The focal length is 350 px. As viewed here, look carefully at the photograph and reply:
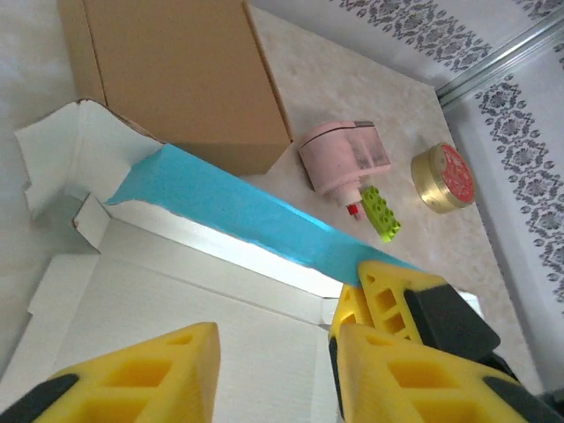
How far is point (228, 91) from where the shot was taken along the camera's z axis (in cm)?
27.3

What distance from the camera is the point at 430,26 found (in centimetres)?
54.1

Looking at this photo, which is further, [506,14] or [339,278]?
[506,14]

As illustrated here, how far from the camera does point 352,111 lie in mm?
466

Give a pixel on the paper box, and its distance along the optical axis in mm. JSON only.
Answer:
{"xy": [194, 290], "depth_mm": 257}

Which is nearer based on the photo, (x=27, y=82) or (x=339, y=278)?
(x=339, y=278)

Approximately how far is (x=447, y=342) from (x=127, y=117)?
210 mm

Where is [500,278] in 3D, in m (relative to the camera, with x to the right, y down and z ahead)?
(0.357, 0.103, 0.548)

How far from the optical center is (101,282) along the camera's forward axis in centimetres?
22.3

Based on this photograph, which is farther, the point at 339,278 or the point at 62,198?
the point at 62,198

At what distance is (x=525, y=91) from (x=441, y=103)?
0.14m

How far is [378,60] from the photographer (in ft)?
1.94

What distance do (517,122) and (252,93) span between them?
0.56 m

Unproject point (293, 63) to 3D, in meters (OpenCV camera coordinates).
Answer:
(0.021, -0.187, 0.426)

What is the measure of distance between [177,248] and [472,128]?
65.0 centimetres

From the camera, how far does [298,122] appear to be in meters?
0.39

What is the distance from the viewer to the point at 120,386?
6.2cm

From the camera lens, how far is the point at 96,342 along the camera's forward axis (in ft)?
0.69
